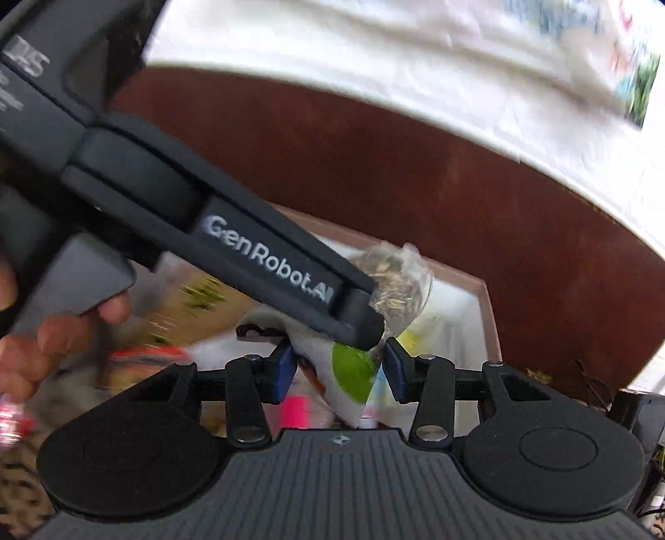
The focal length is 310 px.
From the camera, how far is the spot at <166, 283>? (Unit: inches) 9.0
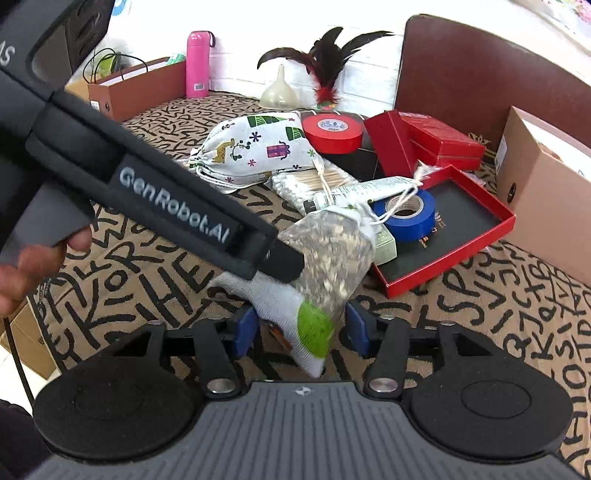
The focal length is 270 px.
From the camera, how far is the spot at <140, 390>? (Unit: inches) 1.9
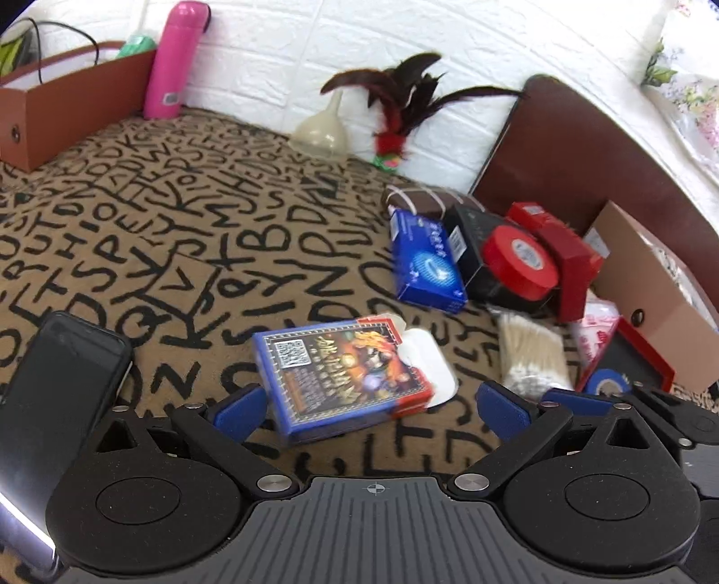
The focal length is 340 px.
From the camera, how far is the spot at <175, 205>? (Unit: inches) 9.7
